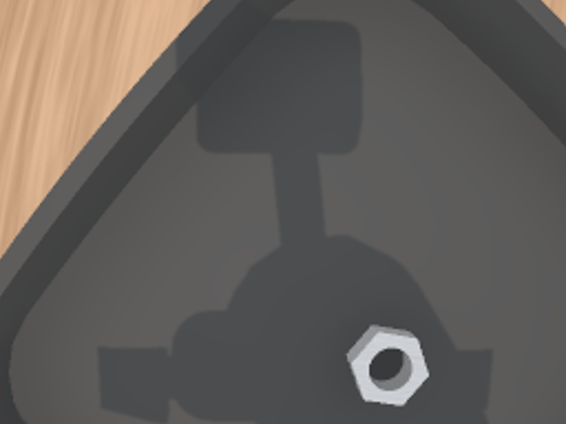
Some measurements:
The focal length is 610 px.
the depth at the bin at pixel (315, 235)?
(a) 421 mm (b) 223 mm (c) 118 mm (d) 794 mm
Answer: b
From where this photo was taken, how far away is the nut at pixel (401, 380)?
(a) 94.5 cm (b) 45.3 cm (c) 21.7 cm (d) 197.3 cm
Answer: c
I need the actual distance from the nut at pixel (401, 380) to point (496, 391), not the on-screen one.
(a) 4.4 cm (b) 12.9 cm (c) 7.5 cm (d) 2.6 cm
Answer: a
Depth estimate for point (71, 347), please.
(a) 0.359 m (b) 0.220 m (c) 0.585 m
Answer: b
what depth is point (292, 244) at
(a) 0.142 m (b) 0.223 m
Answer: b
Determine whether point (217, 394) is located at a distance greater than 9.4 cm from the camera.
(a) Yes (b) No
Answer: a
